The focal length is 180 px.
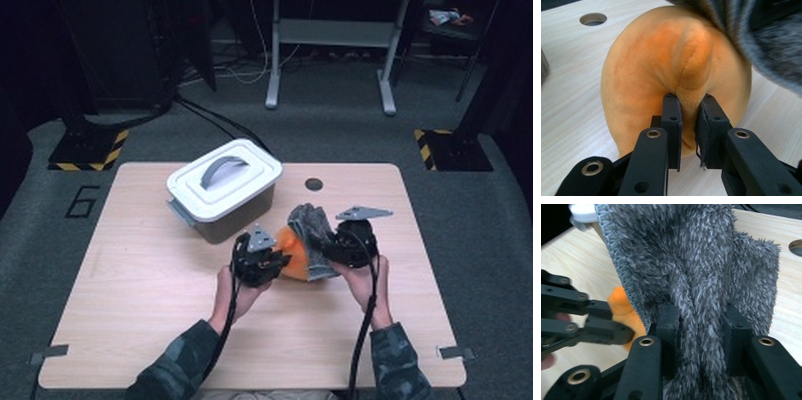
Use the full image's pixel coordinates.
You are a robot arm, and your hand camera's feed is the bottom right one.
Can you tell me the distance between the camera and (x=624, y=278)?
8.8 cm

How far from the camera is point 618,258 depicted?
84 mm

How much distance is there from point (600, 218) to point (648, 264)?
28mm

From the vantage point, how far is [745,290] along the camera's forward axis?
0.109 meters

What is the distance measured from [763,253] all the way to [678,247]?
0.054 meters

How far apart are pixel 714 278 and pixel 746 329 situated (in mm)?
29

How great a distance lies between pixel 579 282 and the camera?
0.366 metres

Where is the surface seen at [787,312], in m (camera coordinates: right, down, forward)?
(0.158, 0.014, 0.233)

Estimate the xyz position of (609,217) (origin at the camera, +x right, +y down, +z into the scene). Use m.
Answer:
(-0.027, -0.037, 0.078)

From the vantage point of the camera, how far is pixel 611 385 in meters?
0.067

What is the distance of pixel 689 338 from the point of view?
8.2 cm

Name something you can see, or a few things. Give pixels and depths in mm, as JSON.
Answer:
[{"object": "grey fuzzy cloth", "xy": [700, 256], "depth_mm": 87}]

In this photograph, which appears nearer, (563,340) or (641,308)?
(641,308)

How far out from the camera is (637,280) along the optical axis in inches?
3.52

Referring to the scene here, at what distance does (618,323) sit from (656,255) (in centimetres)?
7.7

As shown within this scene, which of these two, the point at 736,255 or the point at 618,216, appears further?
the point at 736,255

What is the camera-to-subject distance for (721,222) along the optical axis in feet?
0.282
